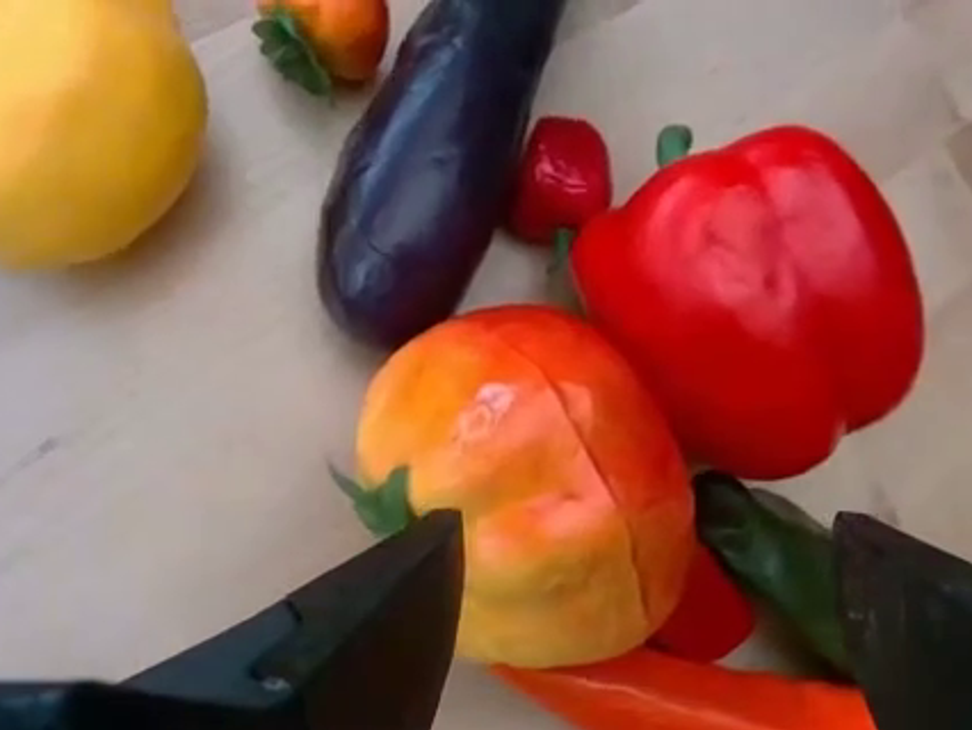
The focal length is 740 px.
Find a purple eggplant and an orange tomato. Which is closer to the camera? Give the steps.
Purple eggplant: pixel (425, 169), depth ≈ 16.5 cm
Orange tomato: pixel (516, 503), depth ≈ 13.4 cm
Compare the depths: 13.4 < 16.5
Closer to the camera: orange tomato
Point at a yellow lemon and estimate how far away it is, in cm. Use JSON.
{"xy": [51, 124], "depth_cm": 14.0}
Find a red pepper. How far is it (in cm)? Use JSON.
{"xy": [756, 284], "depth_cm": 15.4}
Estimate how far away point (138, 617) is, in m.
0.175
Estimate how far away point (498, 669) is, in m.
0.180
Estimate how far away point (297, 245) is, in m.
0.194
